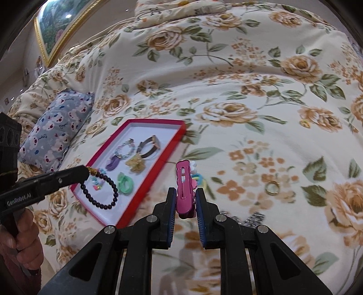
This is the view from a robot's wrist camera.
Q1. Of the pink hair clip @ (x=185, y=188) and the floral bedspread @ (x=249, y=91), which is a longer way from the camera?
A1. That would be the floral bedspread.

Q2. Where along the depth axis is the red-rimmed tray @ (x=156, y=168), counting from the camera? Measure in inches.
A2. I'd estimate 10.3 in.

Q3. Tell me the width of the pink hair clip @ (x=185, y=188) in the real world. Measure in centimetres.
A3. About 1.6 cm.

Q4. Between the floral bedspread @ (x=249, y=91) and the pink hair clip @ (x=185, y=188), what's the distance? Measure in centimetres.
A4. About 41.6 cm apart.

